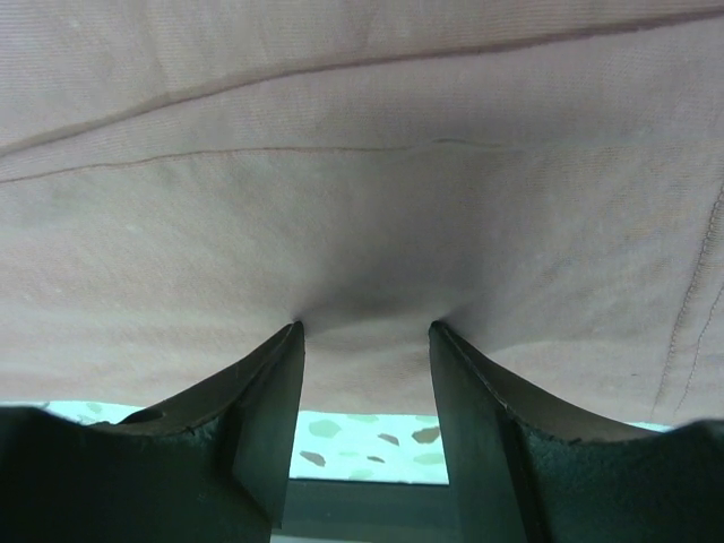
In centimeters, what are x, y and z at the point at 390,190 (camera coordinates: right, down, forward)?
(0.5, -2.2, 11.0)

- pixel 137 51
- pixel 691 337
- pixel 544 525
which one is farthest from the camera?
pixel 691 337

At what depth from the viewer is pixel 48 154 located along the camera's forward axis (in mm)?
115

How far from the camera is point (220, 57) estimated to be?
9.1cm

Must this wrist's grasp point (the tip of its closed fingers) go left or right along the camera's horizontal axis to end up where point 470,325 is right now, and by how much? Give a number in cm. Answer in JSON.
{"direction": "right", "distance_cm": 3.3}

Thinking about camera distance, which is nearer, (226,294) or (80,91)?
(80,91)

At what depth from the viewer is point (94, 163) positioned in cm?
11.5

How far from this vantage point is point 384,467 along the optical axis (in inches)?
9.66

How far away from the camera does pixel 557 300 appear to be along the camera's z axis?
0.131 meters

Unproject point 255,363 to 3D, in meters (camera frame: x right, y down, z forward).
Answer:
(-0.027, 0.020, 0.104)

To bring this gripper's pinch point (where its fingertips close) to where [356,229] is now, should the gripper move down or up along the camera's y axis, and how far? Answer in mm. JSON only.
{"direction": "up", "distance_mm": 31}

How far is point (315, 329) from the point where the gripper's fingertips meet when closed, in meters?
0.019

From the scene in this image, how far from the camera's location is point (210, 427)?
0.210 ft

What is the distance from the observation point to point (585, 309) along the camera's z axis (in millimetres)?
133

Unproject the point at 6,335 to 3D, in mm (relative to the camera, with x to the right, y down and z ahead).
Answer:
(-152, 24, 183)

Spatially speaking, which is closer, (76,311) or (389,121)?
(389,121)

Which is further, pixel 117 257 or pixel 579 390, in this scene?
pixel 579 390

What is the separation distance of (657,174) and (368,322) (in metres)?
0.090

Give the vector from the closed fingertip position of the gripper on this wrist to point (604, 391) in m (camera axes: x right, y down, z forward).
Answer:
(0.088, 0.024, 0.014)

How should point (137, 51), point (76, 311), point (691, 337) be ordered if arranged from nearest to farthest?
point (137, 51), point (691, 337), point (76, 311)

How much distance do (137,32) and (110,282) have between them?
8.9 centimetres

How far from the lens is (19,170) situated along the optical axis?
120 mm

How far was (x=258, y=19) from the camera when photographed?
0.085 metres

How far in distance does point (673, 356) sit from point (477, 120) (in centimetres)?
10.9

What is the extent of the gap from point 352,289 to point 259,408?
5.6 cm

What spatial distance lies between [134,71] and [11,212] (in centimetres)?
7.1

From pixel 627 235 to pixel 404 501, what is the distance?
224mm
